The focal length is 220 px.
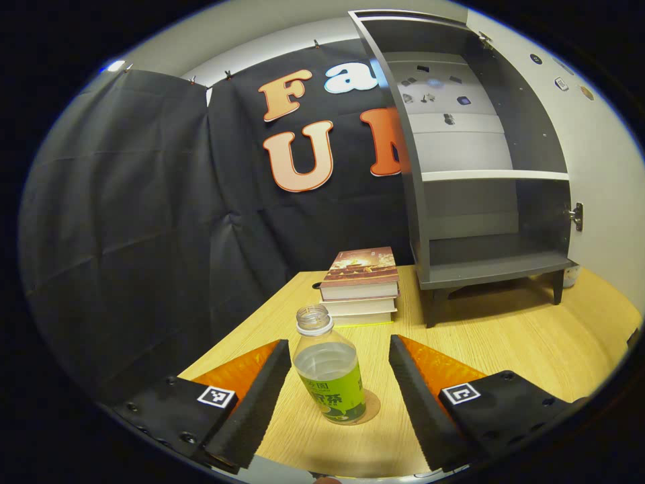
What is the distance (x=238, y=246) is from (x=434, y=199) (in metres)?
0.836

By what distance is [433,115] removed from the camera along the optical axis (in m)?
0.477

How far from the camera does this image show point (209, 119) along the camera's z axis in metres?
0.803

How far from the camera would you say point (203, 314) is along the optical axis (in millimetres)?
726

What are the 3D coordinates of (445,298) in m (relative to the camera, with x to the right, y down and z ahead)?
(0.241, 0.126, 0.358)

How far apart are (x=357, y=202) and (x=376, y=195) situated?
0.078 metres

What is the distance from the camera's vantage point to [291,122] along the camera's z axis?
757 mm

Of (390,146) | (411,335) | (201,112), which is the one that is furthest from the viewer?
(201,112)

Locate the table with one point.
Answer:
(512, 335)

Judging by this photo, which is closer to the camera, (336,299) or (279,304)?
(336,299)

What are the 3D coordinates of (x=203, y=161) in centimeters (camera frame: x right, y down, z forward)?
(-55.9, -41.9, 81.9)

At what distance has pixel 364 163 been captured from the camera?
28.13 inches

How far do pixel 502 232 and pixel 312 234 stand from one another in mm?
721

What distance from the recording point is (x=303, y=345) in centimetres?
16.1

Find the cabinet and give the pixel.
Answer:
[479,169]

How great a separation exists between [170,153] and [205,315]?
0.774 m

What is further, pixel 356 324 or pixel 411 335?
pixel 356 324

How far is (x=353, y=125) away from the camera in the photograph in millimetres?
680

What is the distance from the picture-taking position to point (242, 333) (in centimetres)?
47.1
